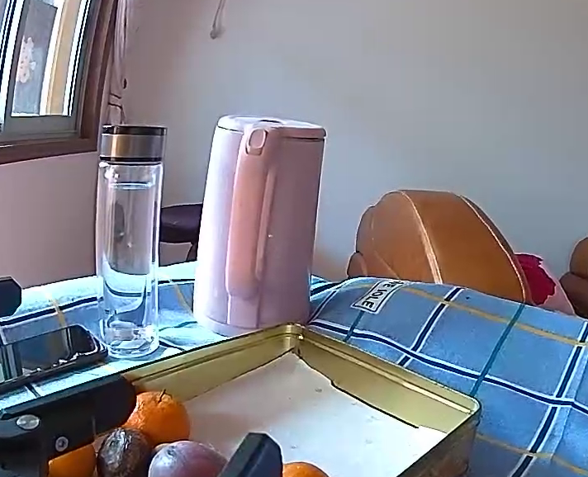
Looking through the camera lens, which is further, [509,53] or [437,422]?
[509,53]

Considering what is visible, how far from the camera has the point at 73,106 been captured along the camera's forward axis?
2.114m

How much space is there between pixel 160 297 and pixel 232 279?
16.4cm

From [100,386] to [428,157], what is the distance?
2.532m

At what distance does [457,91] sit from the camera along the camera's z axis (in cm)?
245.7

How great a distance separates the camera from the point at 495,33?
2376mm

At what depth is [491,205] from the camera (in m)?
2.542

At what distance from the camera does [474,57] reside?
7.916 feet

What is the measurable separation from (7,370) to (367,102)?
2.338 meters

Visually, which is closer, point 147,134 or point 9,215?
point 147,134

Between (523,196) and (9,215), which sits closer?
(9,215)

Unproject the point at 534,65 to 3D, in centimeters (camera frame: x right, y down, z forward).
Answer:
(121.7, -96.9, 238.5)

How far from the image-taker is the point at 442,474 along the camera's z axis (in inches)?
11.27

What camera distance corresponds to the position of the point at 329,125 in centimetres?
255.3

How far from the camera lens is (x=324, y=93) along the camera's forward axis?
2524 millimetres

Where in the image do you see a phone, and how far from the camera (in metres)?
[23, 361], 0.424 metres

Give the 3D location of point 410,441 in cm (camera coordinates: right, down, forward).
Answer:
(8.3, 15.1, 35.0)

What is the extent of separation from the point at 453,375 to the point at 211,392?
0.228m
